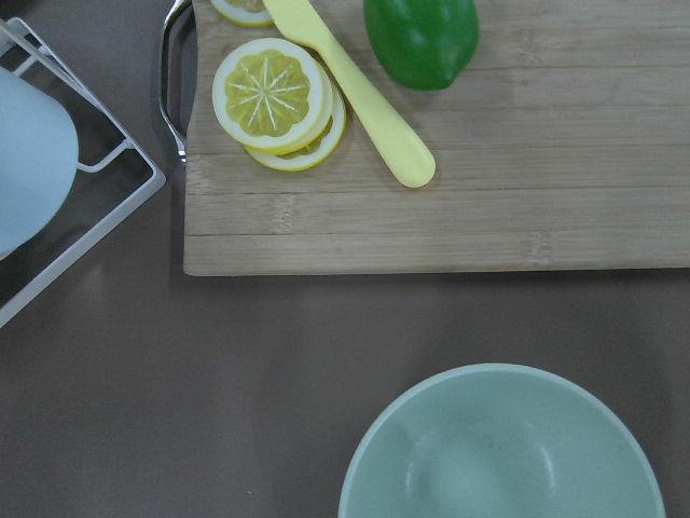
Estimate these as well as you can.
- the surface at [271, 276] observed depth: 28 cm
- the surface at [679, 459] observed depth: 26 cm
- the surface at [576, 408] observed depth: 22 cm
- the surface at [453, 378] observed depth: 22 cm
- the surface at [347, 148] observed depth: 27 cm
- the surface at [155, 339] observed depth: 28 cm
